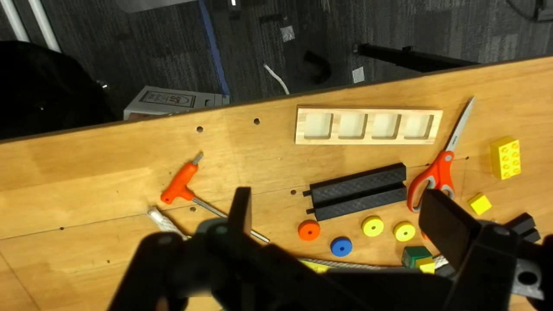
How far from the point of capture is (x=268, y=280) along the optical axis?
3.30 inches

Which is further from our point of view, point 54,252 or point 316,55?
point 316,55

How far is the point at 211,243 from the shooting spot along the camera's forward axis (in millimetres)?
109

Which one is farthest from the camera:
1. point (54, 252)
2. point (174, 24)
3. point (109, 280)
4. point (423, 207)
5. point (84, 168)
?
point (174, 24)

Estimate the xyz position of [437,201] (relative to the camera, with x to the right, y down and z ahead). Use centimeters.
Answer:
(7.2, 2.0, 14.3)

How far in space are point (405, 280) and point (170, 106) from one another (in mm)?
1117

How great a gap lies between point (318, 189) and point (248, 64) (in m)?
0.92

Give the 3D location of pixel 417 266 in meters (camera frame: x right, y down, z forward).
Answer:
(0.248, 0.195, 0.563)

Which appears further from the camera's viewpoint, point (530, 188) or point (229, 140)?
point (530, 188)

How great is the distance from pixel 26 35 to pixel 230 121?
1.13 metres

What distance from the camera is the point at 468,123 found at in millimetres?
490

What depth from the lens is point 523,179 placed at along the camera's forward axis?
551mm

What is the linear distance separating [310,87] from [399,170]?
92.4 centimetres

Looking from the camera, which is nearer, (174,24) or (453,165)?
(453,165)

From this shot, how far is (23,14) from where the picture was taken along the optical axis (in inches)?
43.83

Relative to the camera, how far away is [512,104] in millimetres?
485

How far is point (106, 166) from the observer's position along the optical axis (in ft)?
1.48

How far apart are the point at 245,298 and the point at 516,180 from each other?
0.62 m

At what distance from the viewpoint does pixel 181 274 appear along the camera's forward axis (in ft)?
0.35

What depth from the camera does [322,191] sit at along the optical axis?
1.621ft

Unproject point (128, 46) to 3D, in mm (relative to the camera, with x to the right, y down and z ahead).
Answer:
(-568, -422, 1208)

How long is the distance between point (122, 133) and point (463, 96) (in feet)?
1.61

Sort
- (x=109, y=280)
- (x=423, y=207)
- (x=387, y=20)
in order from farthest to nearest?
(x=387, y=20), (x=109, y=280), (x=423, y=207)
